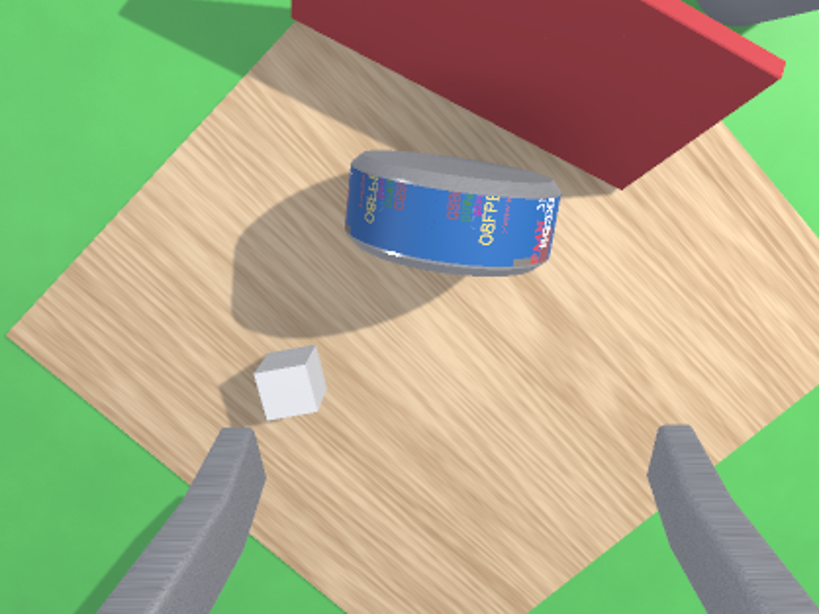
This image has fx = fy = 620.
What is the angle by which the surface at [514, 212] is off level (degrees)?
29 degrees
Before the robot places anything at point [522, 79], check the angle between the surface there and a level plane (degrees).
58 degrees
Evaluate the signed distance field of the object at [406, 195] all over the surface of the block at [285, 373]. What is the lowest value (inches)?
2.8 in
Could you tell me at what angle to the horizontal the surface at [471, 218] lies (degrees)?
7 degrees
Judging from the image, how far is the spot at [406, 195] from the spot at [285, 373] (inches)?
4.9 in
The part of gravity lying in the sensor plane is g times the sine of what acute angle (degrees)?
19 degrees
